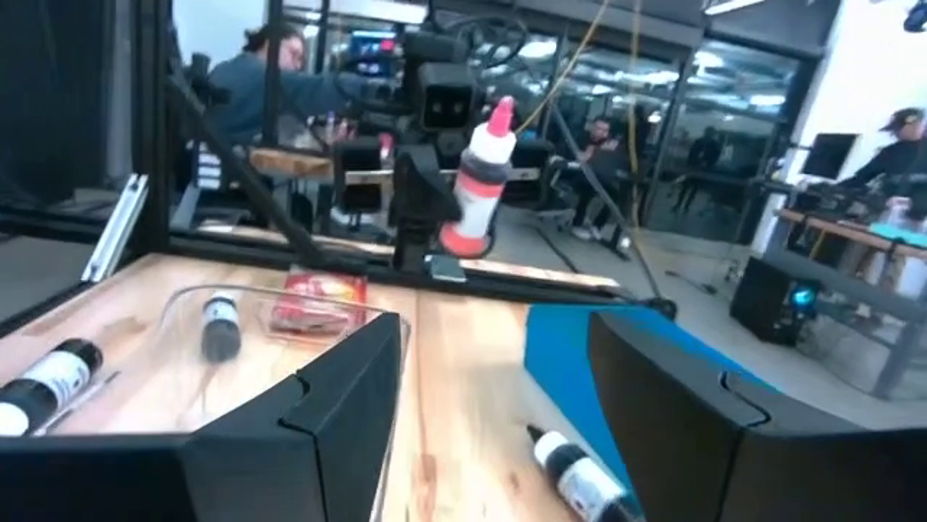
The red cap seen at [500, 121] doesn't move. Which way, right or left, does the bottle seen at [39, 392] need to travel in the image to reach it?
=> right
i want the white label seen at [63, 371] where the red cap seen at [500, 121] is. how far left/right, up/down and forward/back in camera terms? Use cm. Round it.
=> 32 to the right, 17 up, 4 back
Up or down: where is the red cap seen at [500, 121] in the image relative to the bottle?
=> up
